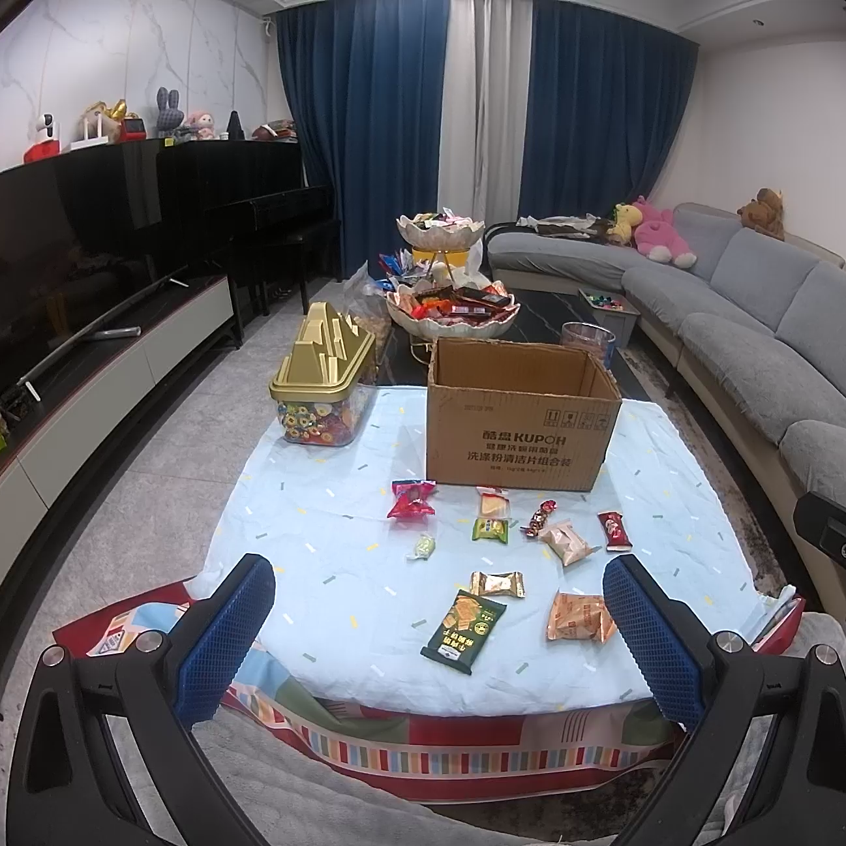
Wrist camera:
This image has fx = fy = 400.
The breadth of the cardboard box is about 22.9 cm.
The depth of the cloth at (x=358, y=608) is 39.3 cm.
